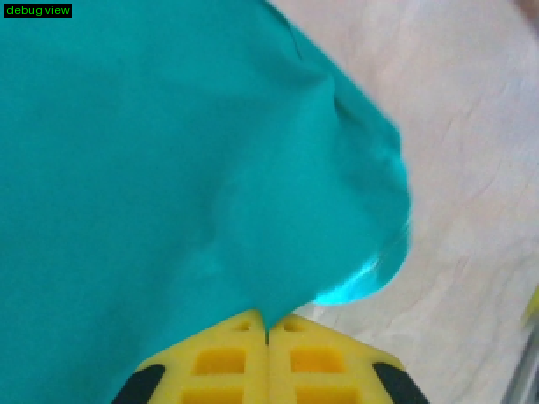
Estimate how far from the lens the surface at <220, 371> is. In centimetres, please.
7.2 centimeters
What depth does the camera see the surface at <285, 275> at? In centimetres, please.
19.4 centimeters
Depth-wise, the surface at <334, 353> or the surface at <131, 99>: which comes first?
the surface at <334, 353>
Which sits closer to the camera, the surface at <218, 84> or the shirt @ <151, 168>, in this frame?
the shirt @ <151, 168>
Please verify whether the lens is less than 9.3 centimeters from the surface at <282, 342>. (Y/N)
Y
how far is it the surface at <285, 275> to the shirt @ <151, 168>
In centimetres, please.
9.7 centimeters
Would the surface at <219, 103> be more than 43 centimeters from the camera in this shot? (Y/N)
N
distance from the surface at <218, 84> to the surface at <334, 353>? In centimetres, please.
18.2 centimeters
